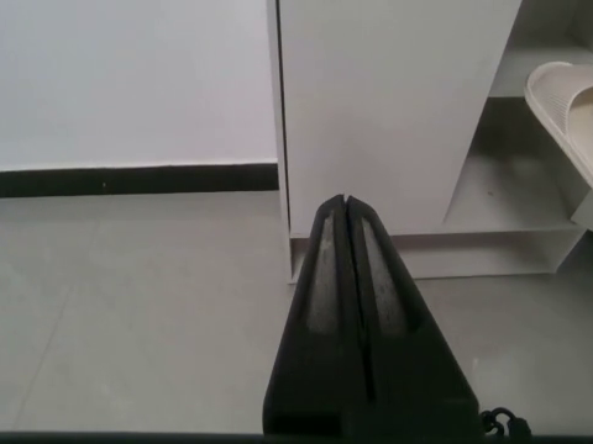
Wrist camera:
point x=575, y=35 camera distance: 48.6cm
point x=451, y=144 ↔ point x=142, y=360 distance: 43.8cm
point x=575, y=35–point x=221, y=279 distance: 55.6cm
